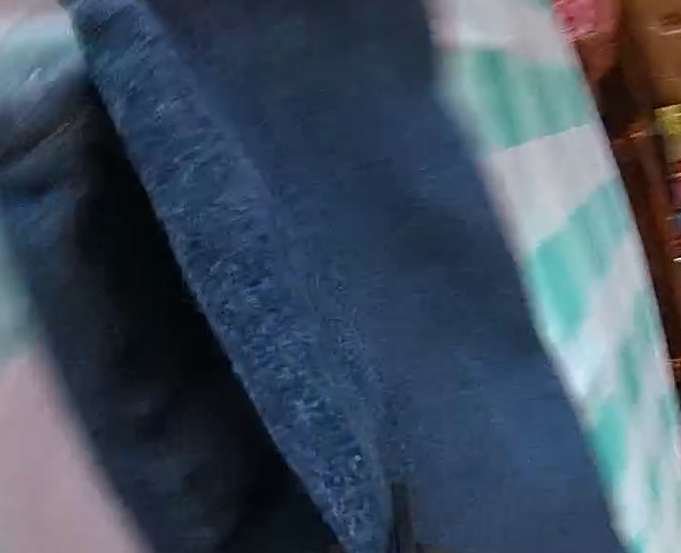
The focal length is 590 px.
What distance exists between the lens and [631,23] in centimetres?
120.3

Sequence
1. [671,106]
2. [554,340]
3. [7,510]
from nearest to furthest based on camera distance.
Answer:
[7,510] < [554,340] < [671,106]

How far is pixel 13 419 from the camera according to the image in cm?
8.4

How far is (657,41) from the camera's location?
118.6 centimetres

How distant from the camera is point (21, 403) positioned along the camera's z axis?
8.5cm

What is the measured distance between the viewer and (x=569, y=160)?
41.8 centimetres

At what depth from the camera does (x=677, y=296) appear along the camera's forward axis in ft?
3.499

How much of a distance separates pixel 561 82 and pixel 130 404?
471 millimetres

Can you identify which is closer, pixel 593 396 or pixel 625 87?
pixel 593 396

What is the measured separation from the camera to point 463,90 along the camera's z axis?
26.6 cm

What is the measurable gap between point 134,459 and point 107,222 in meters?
0.042

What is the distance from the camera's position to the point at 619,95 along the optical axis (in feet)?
4.093

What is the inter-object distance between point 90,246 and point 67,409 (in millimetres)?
28

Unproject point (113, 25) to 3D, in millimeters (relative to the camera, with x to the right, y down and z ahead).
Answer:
(-43, -48, 99)

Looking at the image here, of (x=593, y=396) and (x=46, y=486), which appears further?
(x=593, y=396)

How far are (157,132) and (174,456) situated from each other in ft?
0.187

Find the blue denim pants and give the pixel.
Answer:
(306, 228)

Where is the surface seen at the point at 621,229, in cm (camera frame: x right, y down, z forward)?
(26.9, -5.2, 52.6)
